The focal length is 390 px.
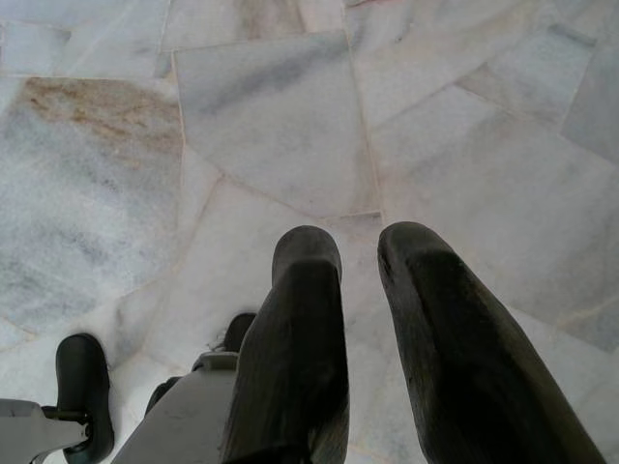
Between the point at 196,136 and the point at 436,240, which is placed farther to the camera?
the point at 196,136

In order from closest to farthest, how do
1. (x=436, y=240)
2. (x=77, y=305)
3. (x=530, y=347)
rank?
(x=530, y=347), (x=436, y=240), (x=77, y=305)

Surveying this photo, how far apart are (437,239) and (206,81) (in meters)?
0.663

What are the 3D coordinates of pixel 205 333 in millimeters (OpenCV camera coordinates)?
(-166, 169, 618)

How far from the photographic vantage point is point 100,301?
0.613 meters

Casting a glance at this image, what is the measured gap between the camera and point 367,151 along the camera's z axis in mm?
669

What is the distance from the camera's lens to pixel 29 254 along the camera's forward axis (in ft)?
2.015

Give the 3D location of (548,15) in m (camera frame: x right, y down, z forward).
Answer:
(0.457, -0.404, 0.733)

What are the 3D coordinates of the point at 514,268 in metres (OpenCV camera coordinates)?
(0.354, 0.069, 0.667)

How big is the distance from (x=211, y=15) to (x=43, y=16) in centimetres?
28.4

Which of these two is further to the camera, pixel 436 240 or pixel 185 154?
pixel 185 154

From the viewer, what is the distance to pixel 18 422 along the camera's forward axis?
42.4 centimetres

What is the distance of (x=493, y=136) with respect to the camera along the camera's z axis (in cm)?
69.1

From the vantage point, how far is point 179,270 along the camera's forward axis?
626mm

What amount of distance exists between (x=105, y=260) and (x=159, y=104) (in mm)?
273

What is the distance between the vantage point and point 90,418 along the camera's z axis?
56.6 cm

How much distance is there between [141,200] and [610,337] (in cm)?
83.2

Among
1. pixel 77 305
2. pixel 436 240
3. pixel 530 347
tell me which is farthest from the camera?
pixel 77 305

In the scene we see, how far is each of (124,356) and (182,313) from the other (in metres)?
0.110

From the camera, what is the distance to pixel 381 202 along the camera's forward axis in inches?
26.04

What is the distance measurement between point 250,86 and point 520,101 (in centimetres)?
49.1

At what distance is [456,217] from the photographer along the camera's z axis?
2.192ft
